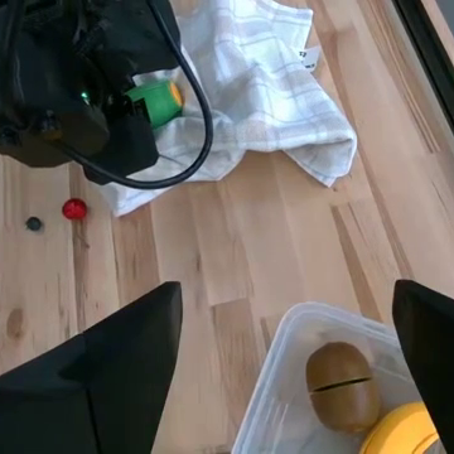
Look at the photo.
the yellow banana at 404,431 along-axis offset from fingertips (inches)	5.3
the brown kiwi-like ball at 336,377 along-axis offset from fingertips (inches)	5.9
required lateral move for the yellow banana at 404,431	right
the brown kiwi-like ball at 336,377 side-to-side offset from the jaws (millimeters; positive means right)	51
